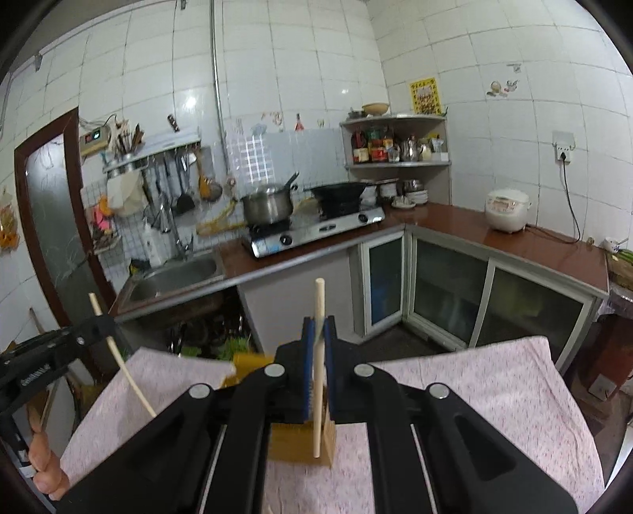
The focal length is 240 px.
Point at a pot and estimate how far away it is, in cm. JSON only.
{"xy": [269, 206], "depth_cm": 108.0}
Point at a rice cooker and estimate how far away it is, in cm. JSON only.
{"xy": [506, 206], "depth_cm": 87.6}
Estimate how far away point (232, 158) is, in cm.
128.1
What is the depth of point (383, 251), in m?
1.26
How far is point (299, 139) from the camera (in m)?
1.45
